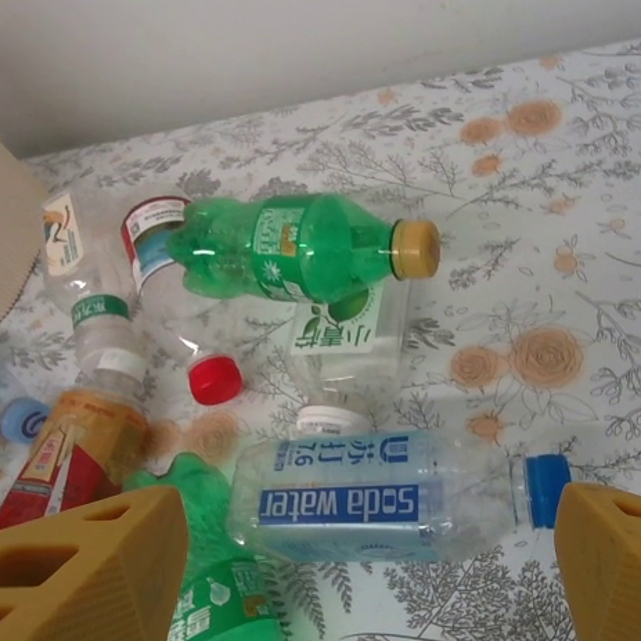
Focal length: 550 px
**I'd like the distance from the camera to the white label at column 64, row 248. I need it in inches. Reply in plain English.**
The range from the camera to the white label at column 64, row 248 is 16.3 in.

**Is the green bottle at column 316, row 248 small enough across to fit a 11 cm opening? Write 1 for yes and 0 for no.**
1

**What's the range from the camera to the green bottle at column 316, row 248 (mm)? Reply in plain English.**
Looking through the camera, the green bottle at column 316, row 248 is about 281 mm away.

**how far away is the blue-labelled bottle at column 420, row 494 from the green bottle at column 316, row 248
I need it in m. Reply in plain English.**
The segment joining the green bottle at column 316, row 248 and the blue-labelled bottle at column 420, row 494 has a length of 0.131 m.

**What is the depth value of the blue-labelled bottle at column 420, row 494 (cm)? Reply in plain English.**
The estimated depth of the blue-labelled bottle at column 420, row 494 from the camera is 23.7 cm.

